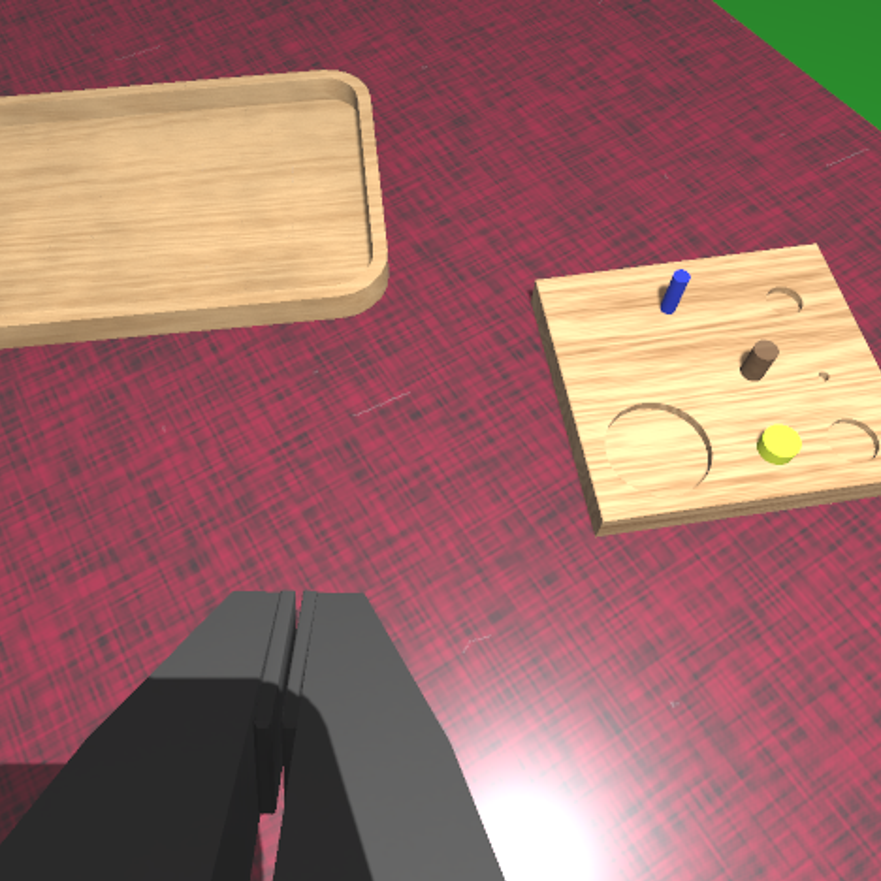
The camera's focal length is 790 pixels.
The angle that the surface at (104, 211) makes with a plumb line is 90 degrees.
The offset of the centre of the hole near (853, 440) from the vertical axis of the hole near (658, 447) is 82 mm.
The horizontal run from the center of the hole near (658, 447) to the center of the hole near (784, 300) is 103 mm.
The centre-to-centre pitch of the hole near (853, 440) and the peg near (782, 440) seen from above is 33 mm.
